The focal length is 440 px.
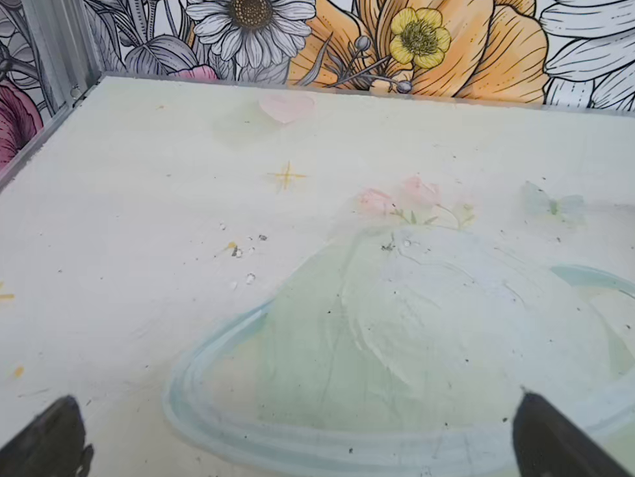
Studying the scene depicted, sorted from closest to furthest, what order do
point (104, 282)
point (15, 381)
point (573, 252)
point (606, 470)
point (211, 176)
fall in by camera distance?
point (606, 470)
point (15, 381)
point (104, 282)
point (573, 252)
point (211, 176)

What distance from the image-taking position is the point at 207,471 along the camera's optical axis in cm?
20.2

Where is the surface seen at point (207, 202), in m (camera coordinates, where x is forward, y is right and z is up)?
(0.313, -0.080, 0.026)

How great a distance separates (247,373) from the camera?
231 millimetres

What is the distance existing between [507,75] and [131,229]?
382 mm

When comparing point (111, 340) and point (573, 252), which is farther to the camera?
point (573, 252)

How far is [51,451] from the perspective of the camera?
0.09 meters

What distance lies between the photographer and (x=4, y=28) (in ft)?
1.20

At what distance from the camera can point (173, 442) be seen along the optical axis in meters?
0.21

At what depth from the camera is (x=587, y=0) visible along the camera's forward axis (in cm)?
38.1

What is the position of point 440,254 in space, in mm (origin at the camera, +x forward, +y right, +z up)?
(289, 78, -7)

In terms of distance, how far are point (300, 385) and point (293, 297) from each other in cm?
5.0

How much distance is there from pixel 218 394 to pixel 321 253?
0.10 metres

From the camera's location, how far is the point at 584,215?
32.0cm

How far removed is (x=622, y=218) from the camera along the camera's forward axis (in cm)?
31.8

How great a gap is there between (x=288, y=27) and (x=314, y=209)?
21.4cm

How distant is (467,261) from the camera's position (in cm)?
28.7

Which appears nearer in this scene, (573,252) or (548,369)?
(548,369)

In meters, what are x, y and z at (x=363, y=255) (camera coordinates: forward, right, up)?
(0.286, 0.029, -0.008)

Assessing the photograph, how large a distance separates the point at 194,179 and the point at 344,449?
20.5cm

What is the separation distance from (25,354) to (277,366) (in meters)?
0.13

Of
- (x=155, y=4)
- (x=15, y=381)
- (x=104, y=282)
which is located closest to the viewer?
(x=15, y=381)

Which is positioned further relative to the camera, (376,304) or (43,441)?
(376,304)
